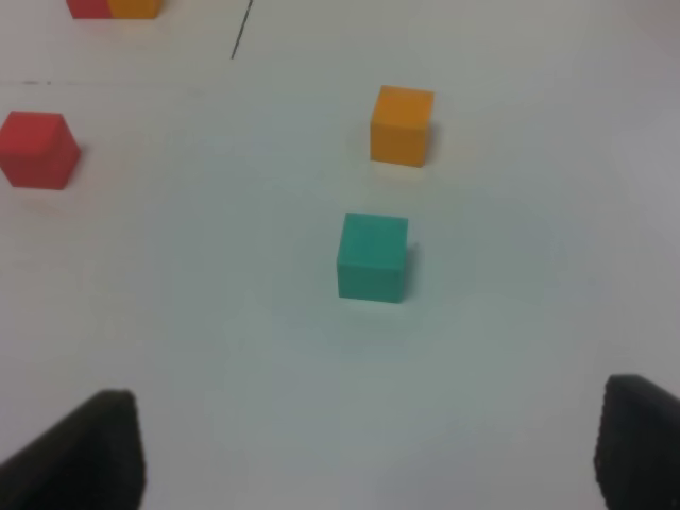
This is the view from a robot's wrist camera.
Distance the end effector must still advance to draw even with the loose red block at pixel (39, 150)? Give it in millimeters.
I'd say 349 mm.
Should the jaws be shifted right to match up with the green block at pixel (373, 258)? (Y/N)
Y
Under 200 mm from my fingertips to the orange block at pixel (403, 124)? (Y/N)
N
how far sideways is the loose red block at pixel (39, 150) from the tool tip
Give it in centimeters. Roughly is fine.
21 cm left, roughly.
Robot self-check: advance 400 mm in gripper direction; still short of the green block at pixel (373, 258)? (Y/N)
N
